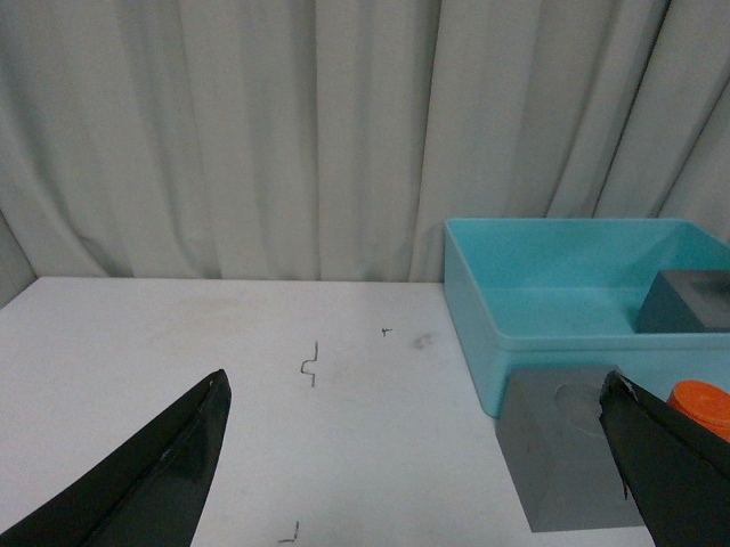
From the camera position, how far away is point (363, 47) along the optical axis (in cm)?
44.4

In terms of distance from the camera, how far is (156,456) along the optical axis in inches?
2.84

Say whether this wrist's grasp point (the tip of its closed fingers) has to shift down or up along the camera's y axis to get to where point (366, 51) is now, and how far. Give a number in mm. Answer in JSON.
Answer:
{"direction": "up", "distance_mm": 247}

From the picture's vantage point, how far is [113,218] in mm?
567

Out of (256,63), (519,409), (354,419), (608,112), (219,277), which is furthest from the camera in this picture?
(219,277)

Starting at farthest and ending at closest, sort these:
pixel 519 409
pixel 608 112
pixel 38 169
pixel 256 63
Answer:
pixel 38 169 > pixel 608 112 > pixel 256 63 > pixel 519 409

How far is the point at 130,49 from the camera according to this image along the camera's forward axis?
0.443 meters

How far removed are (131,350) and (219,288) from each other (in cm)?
13.9

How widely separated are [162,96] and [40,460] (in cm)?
37.0

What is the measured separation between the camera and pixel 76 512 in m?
0.062

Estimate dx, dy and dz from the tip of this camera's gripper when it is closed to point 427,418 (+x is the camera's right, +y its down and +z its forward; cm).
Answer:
(4.9, 10.8, 32.0)

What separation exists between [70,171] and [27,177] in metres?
0.044

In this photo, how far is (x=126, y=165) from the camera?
51.2 centimetres

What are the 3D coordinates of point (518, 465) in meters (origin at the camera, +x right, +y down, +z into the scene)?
(0.121, 0.145, 0.354)

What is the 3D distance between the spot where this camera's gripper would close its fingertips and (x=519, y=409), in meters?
0.280

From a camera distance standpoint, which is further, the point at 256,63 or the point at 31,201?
the point at 31,201

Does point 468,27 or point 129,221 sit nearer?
point 468,27

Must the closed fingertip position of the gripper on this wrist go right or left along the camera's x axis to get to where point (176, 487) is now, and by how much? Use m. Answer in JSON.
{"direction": "left", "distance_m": 0.041}

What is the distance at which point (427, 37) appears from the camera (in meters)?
0.451

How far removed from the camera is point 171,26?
447 millimetres

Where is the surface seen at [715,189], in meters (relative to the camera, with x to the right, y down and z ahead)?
(0.424, -0.109, 0.543)

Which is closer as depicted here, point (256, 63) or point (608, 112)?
point (256, 63)

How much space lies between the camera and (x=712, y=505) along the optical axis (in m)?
0.071

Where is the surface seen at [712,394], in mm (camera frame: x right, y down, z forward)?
(264, 87, 342)

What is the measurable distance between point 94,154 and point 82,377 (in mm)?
249

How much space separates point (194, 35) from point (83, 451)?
39.7cm

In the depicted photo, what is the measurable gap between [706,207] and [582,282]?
0.168 meters
